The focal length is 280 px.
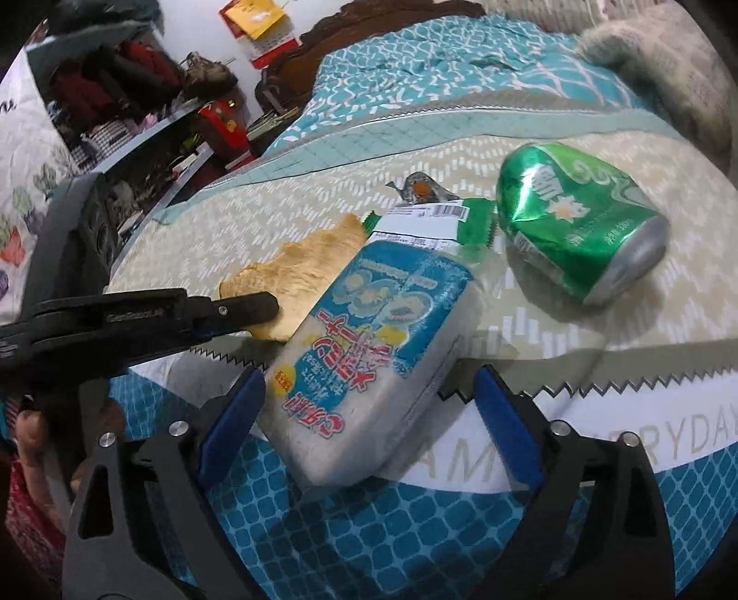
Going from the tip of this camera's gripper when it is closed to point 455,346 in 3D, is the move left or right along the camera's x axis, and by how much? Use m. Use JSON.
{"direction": "right", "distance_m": 0.032}

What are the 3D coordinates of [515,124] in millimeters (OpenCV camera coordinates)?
(183, -214, 271)

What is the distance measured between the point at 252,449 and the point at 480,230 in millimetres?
185

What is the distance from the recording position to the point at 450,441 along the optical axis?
0.343 feet

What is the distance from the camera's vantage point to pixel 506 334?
0.414 ft

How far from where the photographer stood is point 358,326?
0.106m

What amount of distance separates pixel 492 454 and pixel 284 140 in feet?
2.073

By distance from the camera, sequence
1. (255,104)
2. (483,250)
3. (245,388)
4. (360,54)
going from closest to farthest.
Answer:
(245,388) → (483,250) → (360,54) → (255,104)

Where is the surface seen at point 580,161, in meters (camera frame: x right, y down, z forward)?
(0.116, -0.074, 0.111)

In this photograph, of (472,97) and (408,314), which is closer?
(408,314)

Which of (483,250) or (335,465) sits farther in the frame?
(483,250)

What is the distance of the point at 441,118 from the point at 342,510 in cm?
41.7

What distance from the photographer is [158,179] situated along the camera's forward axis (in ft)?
3.516

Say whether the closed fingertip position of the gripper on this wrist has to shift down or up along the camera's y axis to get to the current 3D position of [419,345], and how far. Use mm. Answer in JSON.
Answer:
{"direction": "up", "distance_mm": 20}

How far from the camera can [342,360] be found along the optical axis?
10.1cm

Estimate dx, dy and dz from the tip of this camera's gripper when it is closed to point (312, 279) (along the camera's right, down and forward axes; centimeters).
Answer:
(-3.7, -4.7, 4.9)

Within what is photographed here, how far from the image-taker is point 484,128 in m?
0.287

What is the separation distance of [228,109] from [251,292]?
2114mm

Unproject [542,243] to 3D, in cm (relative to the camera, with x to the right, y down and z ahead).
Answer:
(7.7, -2.4, 10.8)

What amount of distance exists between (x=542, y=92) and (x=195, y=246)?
0.589 metres

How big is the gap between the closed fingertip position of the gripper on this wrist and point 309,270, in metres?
0.084

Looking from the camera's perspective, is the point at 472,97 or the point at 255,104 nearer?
the point at 472,97

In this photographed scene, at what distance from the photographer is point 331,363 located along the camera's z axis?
10.2 cm

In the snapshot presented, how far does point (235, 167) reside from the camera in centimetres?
165.1

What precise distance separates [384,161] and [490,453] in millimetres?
320

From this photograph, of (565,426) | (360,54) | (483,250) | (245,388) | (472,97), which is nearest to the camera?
(565,426)

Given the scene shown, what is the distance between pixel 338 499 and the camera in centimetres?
10.2
